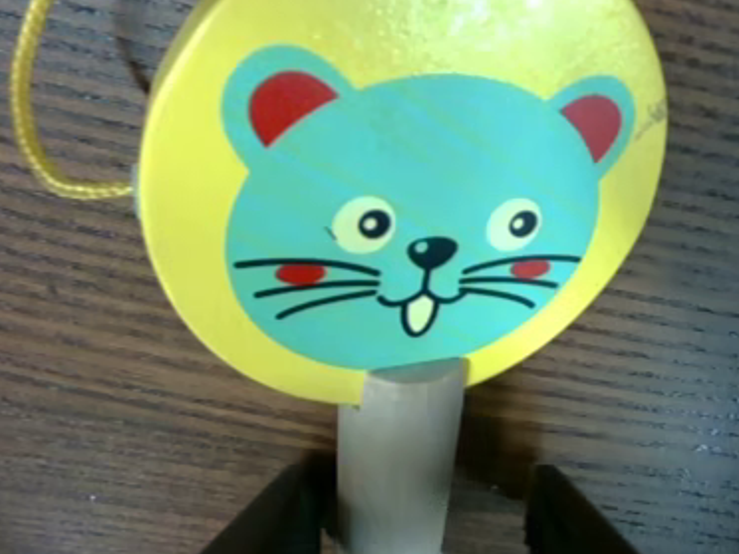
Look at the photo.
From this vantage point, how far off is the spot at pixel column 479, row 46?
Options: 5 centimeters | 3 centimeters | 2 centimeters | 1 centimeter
5 centimeters

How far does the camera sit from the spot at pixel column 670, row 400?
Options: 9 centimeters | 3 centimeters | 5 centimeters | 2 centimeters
9 centimeters

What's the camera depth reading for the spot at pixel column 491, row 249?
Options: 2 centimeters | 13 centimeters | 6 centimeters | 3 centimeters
6 centimeters

